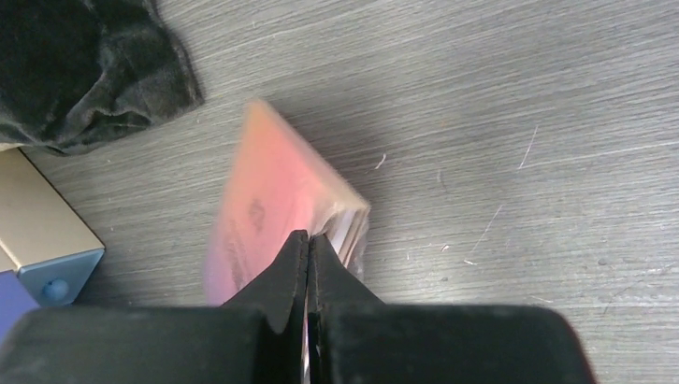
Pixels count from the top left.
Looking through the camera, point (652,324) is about 0.244m away.
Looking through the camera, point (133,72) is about 0.303m away.
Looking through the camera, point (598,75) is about 0.242m away.
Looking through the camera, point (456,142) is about 0.268m away.
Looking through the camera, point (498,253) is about 0.266m away.
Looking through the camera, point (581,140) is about 0.247m away.
